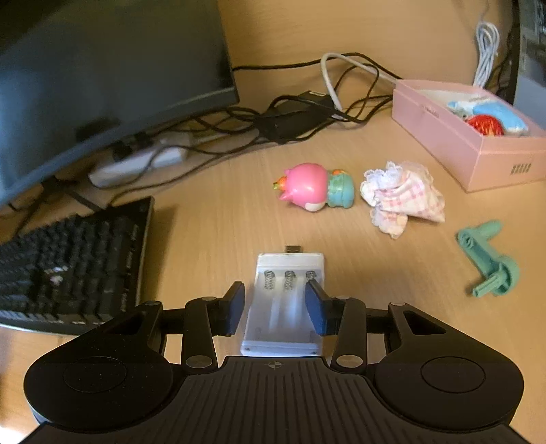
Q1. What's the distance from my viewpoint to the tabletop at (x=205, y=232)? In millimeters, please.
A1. 237

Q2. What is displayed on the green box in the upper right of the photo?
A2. The box is pink, not green.

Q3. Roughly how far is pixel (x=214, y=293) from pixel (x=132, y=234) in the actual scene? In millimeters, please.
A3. 90

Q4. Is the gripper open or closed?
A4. The gripper is open, with a gap between its black fingers.

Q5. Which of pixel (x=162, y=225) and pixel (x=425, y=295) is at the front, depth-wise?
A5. pixel (x=425, y=295)

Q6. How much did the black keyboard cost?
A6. The photo cannot show its price.

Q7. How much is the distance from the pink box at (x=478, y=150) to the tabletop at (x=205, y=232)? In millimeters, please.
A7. 281

